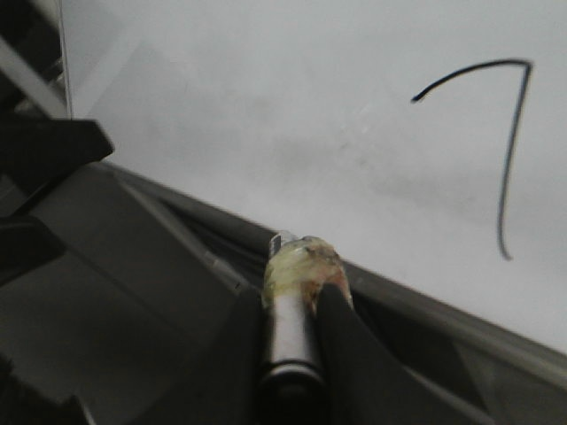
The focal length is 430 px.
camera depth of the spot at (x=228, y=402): 2.6 inches.
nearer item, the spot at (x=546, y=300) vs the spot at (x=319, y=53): The spot at (x=546, y=300).
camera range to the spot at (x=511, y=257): 9.0 inches.
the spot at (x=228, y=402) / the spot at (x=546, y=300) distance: 8.1 inches.
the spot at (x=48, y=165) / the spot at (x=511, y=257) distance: 9.8 inches.
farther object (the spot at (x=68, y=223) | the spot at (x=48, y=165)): The spot at (x=68, y=223).
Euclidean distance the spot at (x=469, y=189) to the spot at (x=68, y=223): 37.2 inches.
